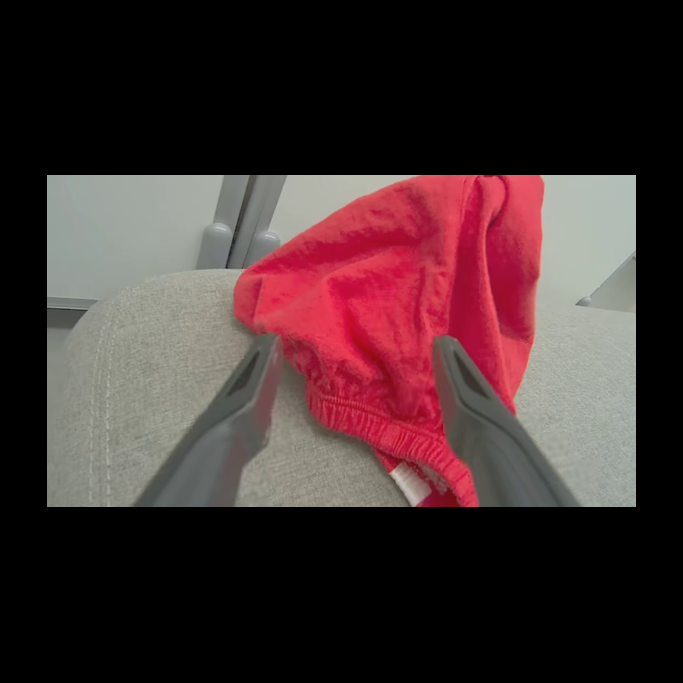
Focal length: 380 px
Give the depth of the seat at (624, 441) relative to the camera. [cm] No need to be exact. 30 cm
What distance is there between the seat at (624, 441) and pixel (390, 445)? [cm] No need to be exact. 23 cm
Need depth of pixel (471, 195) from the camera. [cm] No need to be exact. 19 cm
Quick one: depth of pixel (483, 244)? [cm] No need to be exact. 18 cm
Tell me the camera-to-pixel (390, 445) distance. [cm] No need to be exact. 19 cm
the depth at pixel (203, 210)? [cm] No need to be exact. 51 cm
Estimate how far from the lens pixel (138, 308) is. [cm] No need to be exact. 25 cm
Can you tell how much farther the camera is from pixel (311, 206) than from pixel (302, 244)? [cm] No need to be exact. 34 cm
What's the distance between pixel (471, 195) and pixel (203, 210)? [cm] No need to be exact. 42 cm
